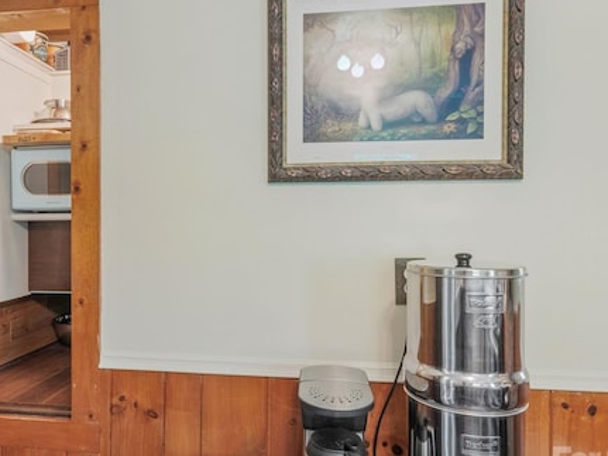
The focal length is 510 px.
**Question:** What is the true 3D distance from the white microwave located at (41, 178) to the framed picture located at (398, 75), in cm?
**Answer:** About 126.4 centimeters

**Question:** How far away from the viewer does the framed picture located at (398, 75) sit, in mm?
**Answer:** About 1294 millimeters

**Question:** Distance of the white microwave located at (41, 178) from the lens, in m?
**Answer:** About 1.844 meters

